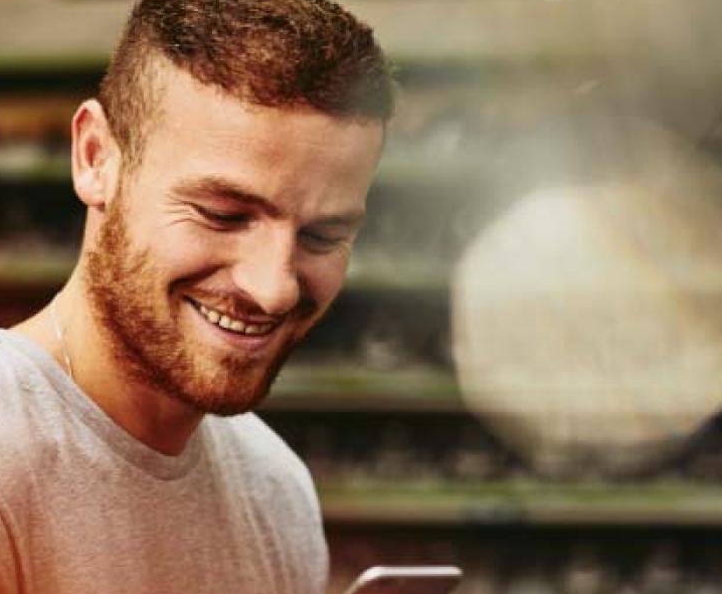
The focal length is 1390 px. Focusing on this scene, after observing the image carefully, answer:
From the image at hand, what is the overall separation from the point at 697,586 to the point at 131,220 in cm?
307

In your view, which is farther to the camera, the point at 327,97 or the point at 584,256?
the point at 584,256

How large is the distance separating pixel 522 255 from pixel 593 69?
574 mm

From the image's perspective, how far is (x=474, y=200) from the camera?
3956 mm

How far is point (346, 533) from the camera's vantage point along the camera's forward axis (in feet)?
13.3

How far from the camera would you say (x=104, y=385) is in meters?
1.15

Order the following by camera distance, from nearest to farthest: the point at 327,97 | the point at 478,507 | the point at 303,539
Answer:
the point at 327,97
the point at 303,539
the point at 478,507

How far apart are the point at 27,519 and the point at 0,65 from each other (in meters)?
3.18

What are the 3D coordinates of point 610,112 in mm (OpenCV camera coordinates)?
(727, -538, 4027)

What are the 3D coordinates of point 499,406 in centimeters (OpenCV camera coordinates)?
(39, 31, 386)

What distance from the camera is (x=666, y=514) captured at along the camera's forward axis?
3.77m

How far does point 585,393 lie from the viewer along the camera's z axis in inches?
150

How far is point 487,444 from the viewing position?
3.87m

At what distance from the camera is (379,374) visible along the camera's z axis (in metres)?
3.87

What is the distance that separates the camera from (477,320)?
3.90 metres

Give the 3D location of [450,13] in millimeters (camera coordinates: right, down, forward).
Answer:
(262, -825, 4054)

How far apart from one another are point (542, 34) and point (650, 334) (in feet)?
2.98

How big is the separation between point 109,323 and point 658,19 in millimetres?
3167

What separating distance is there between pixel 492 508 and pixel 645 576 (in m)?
0.49

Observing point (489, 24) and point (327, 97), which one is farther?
point (489, 24)

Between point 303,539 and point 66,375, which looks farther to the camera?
point 303,539

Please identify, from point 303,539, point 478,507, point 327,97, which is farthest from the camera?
point 478,507

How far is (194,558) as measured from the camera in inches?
47.0
